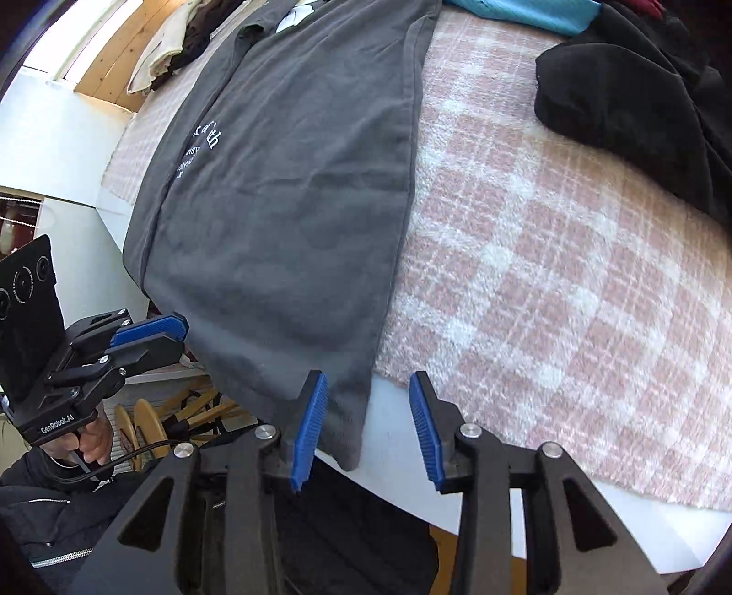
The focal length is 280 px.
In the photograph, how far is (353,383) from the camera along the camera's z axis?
0.399 ft

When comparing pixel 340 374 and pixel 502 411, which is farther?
pixel 340 374

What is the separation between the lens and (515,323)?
0.095m

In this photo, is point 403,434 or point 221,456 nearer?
point 221,456

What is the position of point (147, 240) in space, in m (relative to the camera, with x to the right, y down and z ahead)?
(-0.221, -0.066, 0.214)

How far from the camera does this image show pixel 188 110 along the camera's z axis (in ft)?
0.720

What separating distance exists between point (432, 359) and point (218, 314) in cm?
13.4

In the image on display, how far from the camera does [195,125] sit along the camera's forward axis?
0.202 metres

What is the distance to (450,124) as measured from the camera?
0.109 m

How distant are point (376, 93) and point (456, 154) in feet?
0.220

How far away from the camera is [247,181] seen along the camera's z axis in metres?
0.161

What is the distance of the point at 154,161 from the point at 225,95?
0.465ft

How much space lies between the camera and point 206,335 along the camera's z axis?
0.545ft

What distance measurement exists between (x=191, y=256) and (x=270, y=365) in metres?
0.111

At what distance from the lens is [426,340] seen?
0.357ft

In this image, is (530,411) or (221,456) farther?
(530,411)

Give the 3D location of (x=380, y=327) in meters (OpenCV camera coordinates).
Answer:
(0.006, 0.009, 0.117)

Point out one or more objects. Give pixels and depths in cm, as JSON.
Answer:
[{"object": "white worktop", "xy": [398, 462], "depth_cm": 11.1}, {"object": "pink checked blanket", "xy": [549, 256], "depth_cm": 9.1}]
